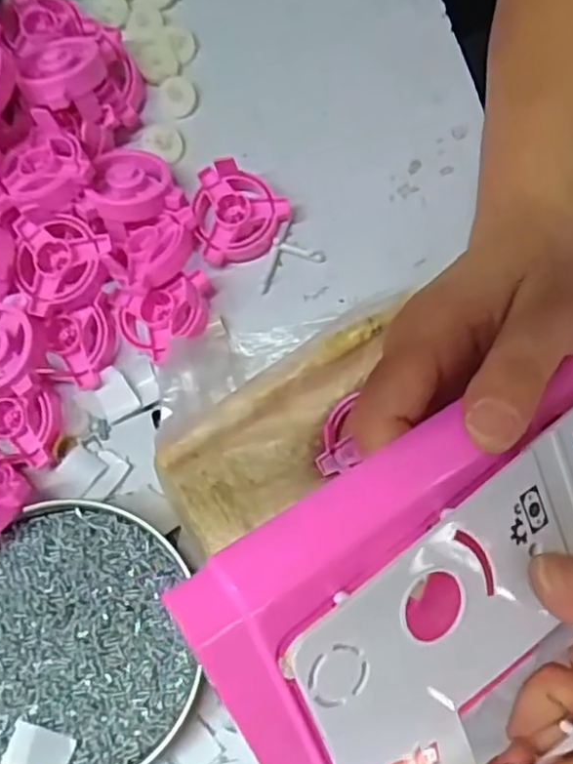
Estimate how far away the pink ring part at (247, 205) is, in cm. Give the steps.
Opposite edges: (229, 158), (229, 265)
Real size ≈ 6.0 cm
Apparent size = 265 - 158 = 107 px
Focal length ≈ 660 px
Distance = focal length × real size / apparent size = 660 × 6.0 / 107 = 37.0 cm
